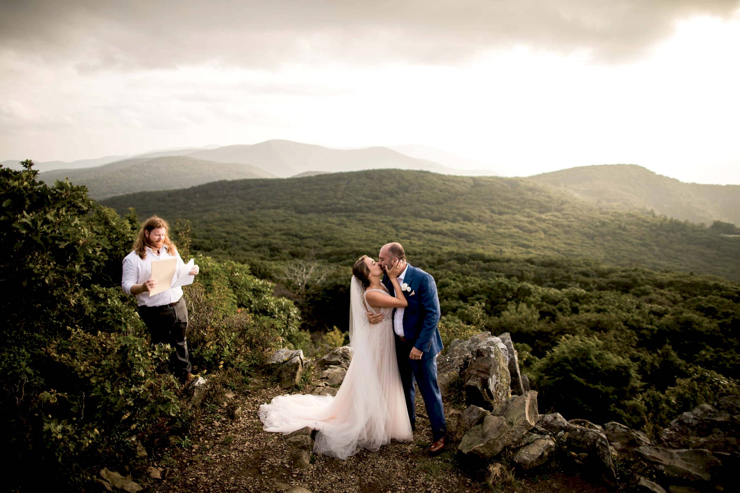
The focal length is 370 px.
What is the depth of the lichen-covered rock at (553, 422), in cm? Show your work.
Endpoints: (536, 423), (567, 423)
Real size ≈ 37.2 cm
Size in pixels = 567 - 536 = 31 px
Distance = focal length × real size / size in pixels = 370 × 37.2 / 31 = 444.0 cm
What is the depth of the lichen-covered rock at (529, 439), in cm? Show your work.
Endpoints: (514, 446), (540, 434)
Real size ≈ 30.5 cm
Size in pixels = √((540 - 514)² + (446 - 434)²) = 29 px
Distance = focal length × real size / size in pixels = 370 × 30.5 / 29 = 389.1 cm
